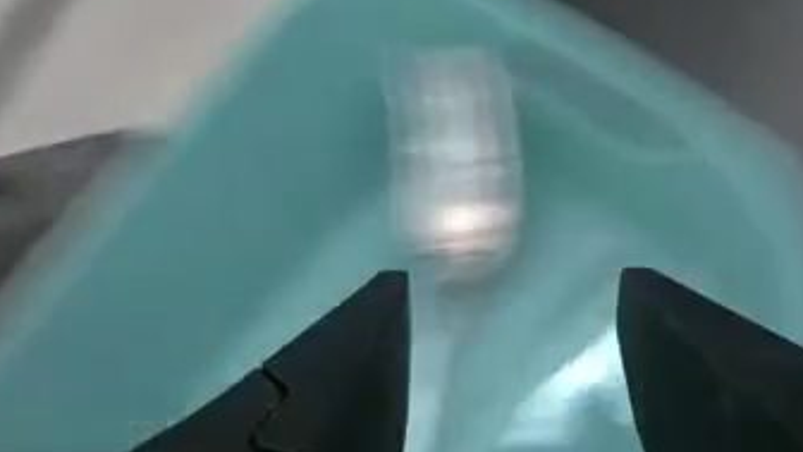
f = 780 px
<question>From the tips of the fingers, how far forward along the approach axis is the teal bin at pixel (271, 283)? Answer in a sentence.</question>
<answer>Ignoring sideways offset, the teal bin at pixel (271, 283) is ahead of the fingertips along the tool axis by 11.0 cm.</answer>
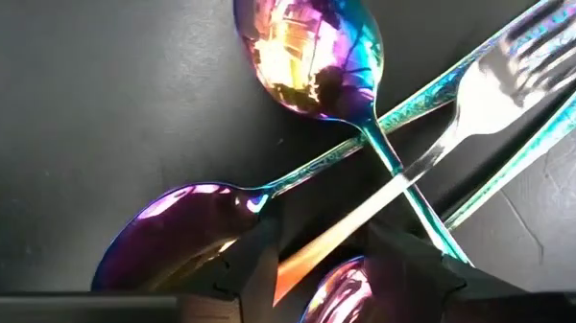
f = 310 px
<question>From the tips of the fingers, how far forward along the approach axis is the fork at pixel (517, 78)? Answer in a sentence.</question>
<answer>Ignoring sideways offset, the fork at pixel (517, 78) is ahead of the fingertips along the tool axis by 0.8 cm.</answer>
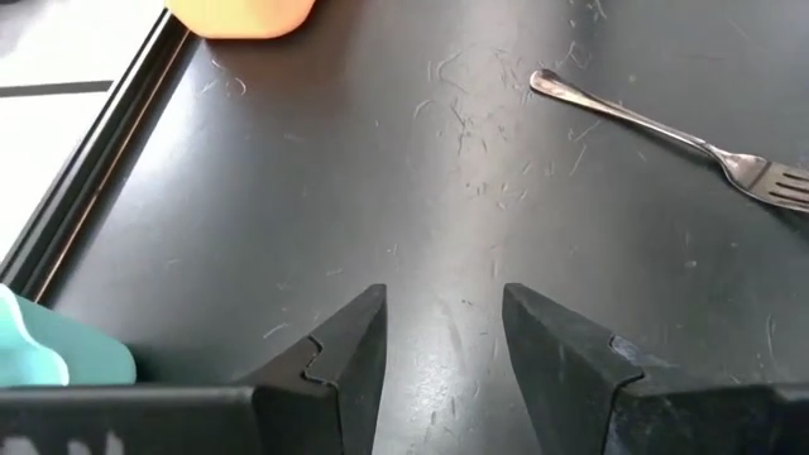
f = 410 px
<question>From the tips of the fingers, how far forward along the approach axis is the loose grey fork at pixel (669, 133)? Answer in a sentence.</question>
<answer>Ignoring sideways offset, the loose grey fork at pixel (669, 133) is ahead of the fingertips along the tool axis by 13.2 cm.</answer>
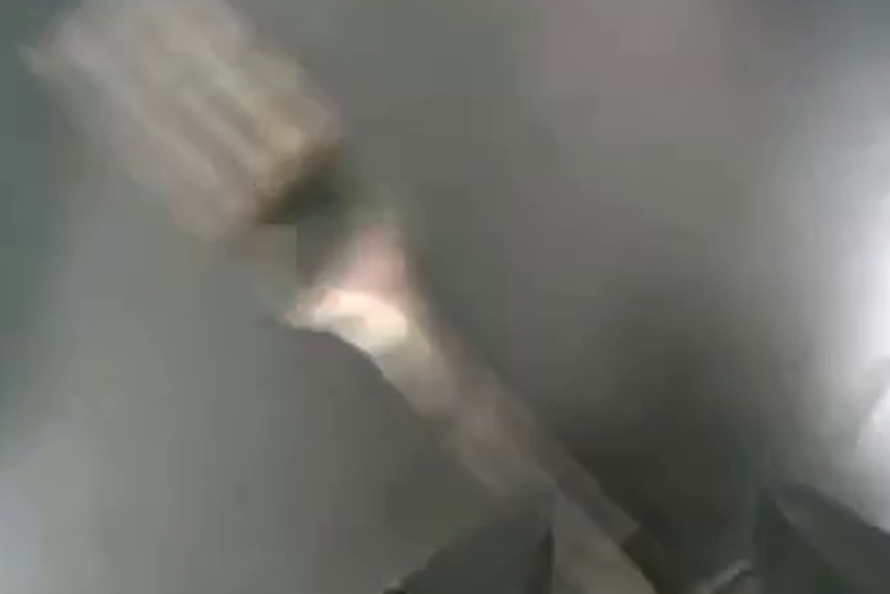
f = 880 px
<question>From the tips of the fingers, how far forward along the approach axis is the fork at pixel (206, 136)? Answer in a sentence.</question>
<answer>Ignoring sideways offset, the fork at pixel (206, 136) is ahead of the fingertips along the tool axis by 5.2 cm.</answer>
